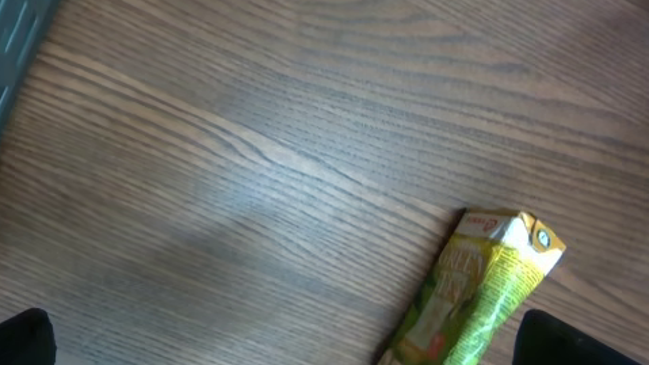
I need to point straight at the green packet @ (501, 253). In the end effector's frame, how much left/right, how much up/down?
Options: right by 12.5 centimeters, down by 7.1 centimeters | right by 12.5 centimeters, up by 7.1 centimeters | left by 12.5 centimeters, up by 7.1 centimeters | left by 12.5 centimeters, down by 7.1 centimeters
right by 12.5 centimeters, down by 7.1 centimeters
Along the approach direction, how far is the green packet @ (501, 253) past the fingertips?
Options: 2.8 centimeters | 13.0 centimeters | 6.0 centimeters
13.0 centimeters
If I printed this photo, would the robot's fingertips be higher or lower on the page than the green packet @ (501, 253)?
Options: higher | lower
lower
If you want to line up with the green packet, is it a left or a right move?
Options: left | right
right
